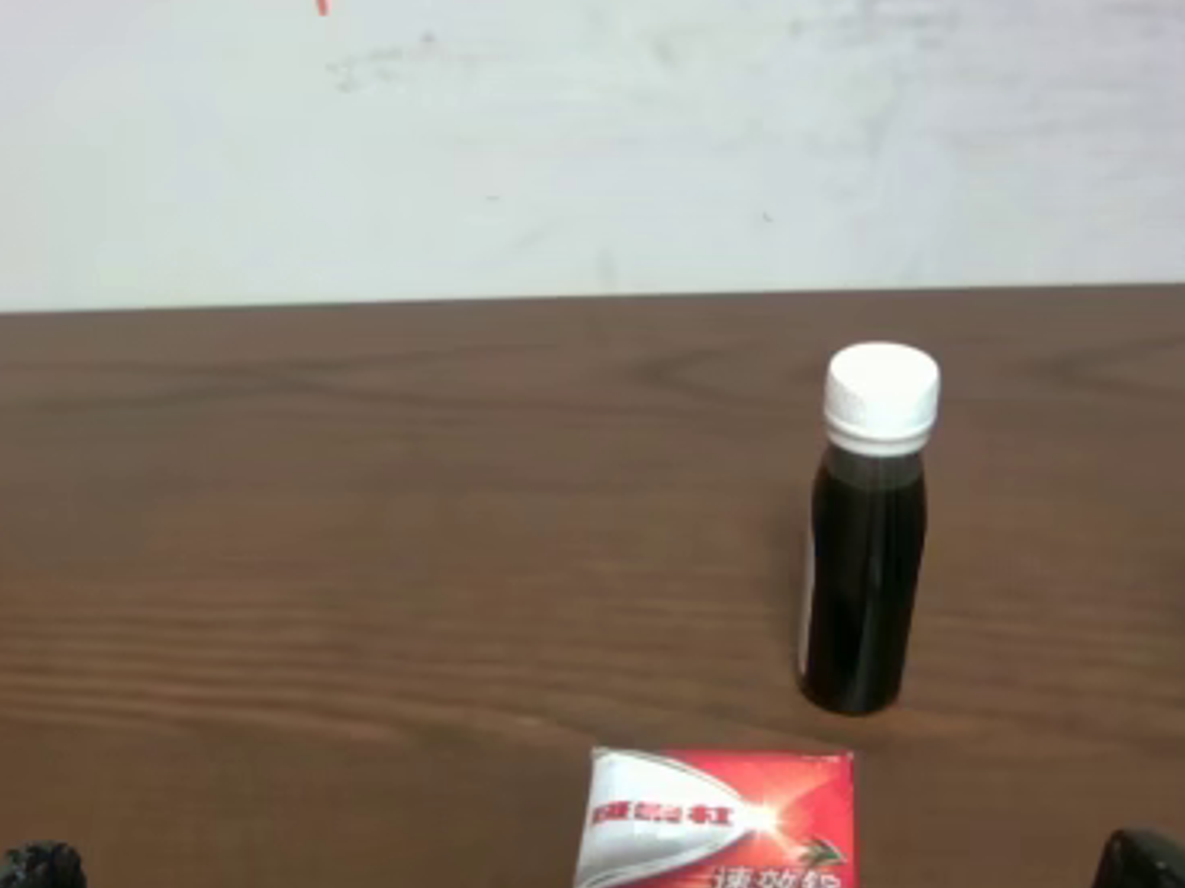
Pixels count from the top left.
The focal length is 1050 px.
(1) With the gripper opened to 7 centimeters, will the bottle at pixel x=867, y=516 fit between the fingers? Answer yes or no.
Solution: yes
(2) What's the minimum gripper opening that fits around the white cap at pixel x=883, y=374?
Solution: That'd be about 3 centimeters.
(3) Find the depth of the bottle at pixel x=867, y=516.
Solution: 29 centimeters from the camera.
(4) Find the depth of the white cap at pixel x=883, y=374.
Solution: 27 centimeters, roughly.
